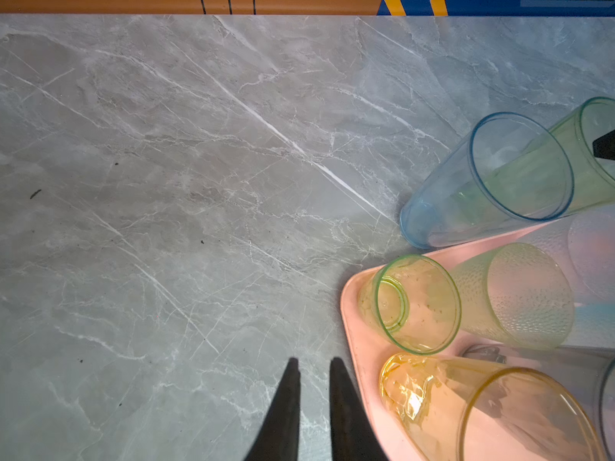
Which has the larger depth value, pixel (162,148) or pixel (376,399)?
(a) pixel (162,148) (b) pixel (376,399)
(a) pixel (162,148)
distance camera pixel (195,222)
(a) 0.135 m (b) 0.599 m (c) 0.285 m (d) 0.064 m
(c) 0.285 m
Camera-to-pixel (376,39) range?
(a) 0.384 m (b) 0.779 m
(a) 0.384 m
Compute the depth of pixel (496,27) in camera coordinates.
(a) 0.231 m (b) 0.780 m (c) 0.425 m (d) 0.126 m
(c) 0.425 m
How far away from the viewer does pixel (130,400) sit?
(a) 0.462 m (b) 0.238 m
(b) 0.238 m
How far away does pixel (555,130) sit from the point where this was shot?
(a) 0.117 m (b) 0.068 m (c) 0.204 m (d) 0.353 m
(c) 0.204 m
